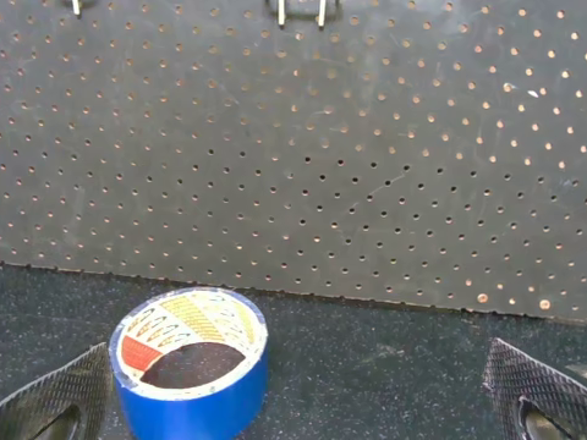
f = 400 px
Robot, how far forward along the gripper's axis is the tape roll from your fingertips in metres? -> 0.143
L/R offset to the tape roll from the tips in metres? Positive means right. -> -0.084
